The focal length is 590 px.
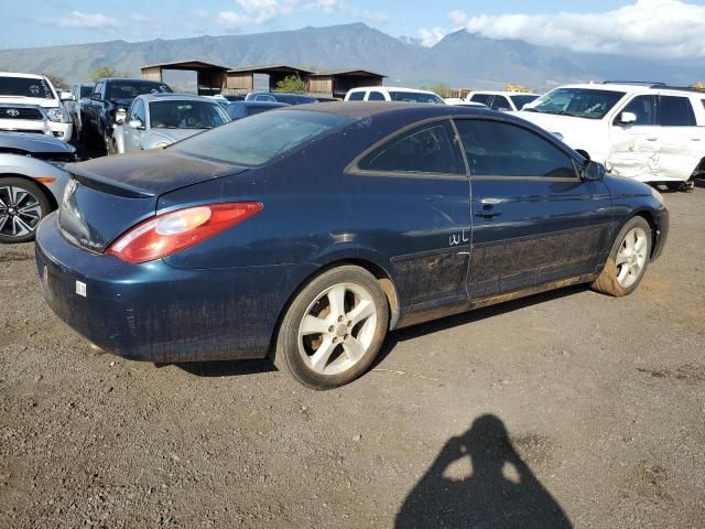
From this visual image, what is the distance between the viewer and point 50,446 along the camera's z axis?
8.75 feet

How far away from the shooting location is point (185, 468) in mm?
2592

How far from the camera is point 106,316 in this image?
266 centimetres

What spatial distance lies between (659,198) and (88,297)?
15.8 feet

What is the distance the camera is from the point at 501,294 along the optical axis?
13.2ft

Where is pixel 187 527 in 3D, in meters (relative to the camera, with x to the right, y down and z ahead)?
(-0.63, 1.01, 2.25)

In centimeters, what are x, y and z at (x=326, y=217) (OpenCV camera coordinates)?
(-13, -24, 302)

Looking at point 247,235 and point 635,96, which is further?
point 635,96

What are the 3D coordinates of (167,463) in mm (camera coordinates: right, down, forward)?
(-826, 890, 2621)

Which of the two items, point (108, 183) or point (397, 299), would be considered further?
point (397, 299)

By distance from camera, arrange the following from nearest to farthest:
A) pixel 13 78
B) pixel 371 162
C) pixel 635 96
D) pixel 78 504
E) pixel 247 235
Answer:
pixel 78 504, pixel 247 235, pixel 371 162, pixel 635 96, pixel 13 78

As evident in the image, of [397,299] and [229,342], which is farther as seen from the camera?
[397,299]

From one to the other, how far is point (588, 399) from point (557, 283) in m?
1.22

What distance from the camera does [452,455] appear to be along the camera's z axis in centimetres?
282

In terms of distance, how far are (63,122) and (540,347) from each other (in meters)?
11.1

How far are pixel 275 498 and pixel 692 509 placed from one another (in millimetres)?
1816

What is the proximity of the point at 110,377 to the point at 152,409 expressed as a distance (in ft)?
1.45

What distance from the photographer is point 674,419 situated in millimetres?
3291

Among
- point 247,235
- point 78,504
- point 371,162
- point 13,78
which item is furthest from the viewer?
point 13,78

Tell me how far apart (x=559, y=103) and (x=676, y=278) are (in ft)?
20.6

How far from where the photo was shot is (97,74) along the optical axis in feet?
246

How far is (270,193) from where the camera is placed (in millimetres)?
2906

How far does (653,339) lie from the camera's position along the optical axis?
14.5 feet
